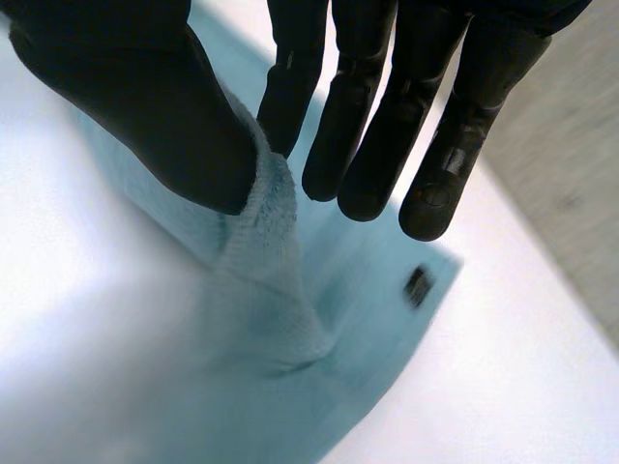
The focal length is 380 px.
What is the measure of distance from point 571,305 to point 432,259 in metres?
0.31

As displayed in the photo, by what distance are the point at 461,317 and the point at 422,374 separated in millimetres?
96

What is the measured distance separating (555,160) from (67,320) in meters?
0.67

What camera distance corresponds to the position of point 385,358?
12.57 inches

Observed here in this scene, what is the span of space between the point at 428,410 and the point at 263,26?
46.2 cm

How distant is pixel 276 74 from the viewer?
0.493 ft

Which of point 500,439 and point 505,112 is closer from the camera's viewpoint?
point 500,439

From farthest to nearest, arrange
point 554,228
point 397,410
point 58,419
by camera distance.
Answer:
point 554,228
point 397,410
point 58,419

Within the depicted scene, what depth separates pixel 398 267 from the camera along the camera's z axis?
1.243 feet

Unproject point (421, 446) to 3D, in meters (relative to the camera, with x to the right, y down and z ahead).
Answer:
(0.089, 0.168, 0.292)

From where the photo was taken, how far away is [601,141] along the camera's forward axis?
1.794ft

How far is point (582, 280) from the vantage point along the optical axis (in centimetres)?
59.0

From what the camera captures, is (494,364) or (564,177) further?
(564,177)

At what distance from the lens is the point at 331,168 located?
149 mm

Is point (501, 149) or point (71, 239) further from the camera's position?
point (501, 149)

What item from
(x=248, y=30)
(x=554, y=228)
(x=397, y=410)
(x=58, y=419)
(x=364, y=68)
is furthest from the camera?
(x=554, y=228)

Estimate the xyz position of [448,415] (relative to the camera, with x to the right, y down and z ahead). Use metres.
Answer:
(0.120, 0.158, 0.320)

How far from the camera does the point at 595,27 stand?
1.750 ft

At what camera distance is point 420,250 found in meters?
0.41

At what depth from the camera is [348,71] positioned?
13.9cm

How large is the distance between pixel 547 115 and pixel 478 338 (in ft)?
1.33

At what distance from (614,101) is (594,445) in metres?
0.45

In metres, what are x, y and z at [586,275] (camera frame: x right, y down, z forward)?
(0.435, 0.073, 0.585)
